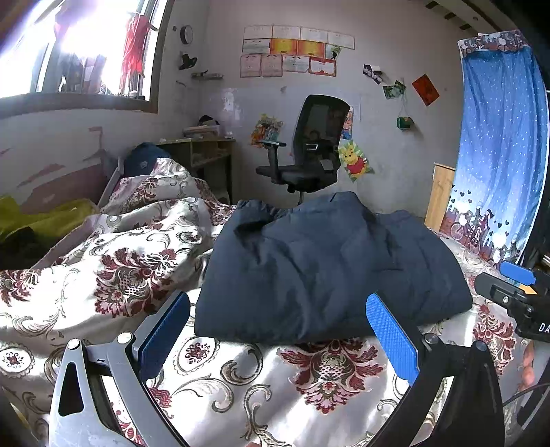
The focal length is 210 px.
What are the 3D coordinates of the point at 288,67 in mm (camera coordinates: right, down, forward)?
(121, -1620, 1620)

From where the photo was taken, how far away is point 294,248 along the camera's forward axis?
0.316 metres

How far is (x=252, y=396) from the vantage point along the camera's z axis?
18.5cm

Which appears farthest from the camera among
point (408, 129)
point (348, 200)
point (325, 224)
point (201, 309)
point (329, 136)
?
point (408, 129)

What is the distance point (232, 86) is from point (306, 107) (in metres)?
1.183

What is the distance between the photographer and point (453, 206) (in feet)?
3.055

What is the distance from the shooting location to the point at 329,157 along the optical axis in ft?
4.268

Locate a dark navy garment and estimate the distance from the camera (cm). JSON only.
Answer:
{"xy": [326, 271], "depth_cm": 28.3}

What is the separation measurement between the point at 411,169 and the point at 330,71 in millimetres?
1405

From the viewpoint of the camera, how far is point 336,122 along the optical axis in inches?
48.01

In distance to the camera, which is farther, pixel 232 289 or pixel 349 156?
pixel 349 156

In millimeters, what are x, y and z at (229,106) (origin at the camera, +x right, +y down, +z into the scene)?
(-464, -1247, 1788)

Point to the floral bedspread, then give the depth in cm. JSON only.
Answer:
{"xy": [220, 375], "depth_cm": 19.8}

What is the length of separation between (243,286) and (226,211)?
49.5 centimetres

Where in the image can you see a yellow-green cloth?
(41,216)

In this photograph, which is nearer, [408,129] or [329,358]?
[329,358]

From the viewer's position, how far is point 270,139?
1.940 metres

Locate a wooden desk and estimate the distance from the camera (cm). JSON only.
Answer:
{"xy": [202, 154], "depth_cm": 120.0}

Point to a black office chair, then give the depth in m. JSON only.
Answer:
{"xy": [309, 151], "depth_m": 1.184}

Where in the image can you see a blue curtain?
(498, 144)

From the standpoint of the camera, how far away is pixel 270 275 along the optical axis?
0.900ft

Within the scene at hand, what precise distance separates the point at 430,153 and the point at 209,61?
2.672 meters

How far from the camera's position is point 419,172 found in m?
2.003
